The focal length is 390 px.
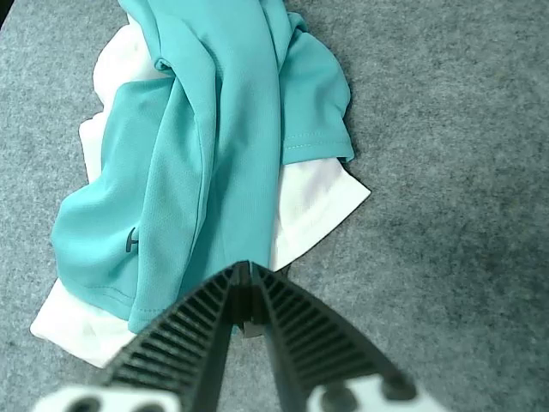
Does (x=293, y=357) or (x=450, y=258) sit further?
(x=450, y=258)

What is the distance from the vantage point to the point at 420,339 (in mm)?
233

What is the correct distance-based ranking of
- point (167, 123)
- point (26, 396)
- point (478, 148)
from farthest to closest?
point (26, 396)
point (478, 148)
point (167, 123)

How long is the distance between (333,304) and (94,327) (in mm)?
162

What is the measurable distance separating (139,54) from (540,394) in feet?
1.023

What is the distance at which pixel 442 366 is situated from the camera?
227 millimetres

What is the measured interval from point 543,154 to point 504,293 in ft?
0.294

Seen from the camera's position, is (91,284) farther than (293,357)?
Yes

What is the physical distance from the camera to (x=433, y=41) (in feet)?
0.901

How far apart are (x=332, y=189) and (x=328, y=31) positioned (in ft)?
0.426

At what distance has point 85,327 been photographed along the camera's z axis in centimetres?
26.4

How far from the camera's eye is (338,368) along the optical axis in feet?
0.275

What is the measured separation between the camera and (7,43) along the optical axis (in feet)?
1.253

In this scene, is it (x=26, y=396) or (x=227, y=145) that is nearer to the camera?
(x=227, y=145)

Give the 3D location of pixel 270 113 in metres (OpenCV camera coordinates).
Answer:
(-0.002, -0.057, 0.238)

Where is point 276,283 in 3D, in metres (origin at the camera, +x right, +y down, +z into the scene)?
(0.001, 0.023, 0.118)

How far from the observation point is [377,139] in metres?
0.268

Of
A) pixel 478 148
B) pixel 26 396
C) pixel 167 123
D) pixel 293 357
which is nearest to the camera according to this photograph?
pixel 293 357

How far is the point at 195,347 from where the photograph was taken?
0.303 feet

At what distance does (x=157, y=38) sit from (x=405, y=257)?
0.207m

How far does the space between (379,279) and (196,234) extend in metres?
0.118

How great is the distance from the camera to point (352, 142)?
0.892 feet

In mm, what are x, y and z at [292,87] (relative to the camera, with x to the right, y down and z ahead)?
(13, -76, 249)
